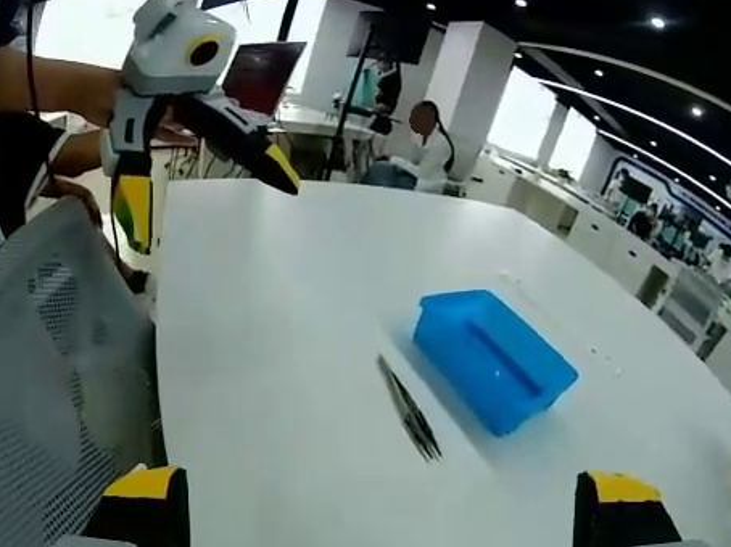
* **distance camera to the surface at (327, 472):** 0.220 m
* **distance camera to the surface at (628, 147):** 4.747 m
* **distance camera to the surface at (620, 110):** 4.041 m
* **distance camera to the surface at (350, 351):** 0.342 m
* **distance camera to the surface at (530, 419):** 0.311 m
